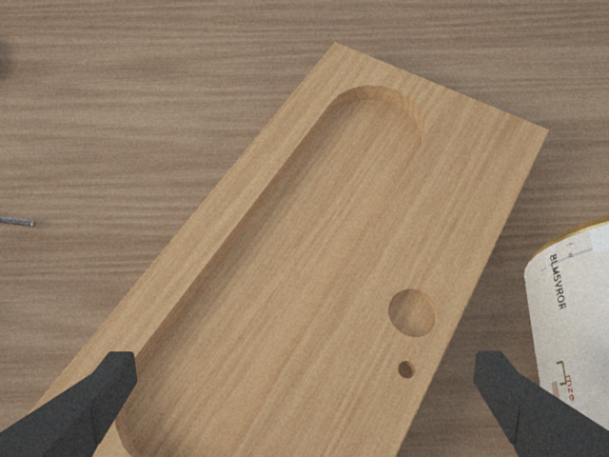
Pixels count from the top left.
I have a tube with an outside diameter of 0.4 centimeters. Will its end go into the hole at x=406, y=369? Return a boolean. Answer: True
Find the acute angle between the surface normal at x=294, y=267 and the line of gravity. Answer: 0 degrees
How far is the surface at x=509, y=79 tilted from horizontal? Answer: 0 degrees
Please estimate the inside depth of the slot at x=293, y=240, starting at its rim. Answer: 0.9 centimeters
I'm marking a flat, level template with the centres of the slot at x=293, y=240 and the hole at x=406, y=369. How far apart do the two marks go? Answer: 6.1 centimeters
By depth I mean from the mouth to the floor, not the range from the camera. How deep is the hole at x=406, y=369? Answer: 0.5 centimeters
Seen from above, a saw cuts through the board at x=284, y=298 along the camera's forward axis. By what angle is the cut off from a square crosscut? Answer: 58 degrees
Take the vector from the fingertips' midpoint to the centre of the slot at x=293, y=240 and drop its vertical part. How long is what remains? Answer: 5.7 centimeters
